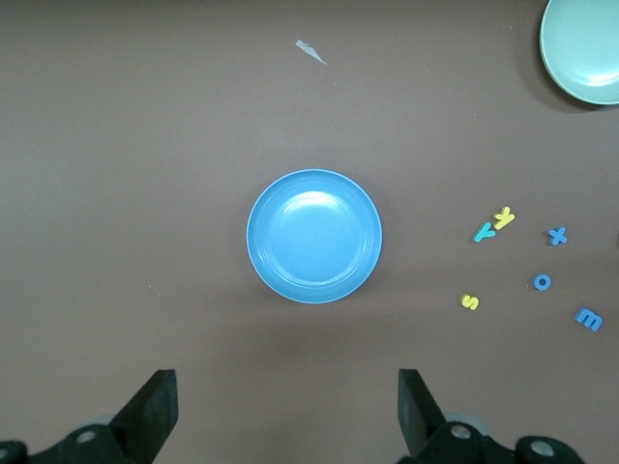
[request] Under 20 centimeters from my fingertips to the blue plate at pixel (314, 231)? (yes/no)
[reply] no
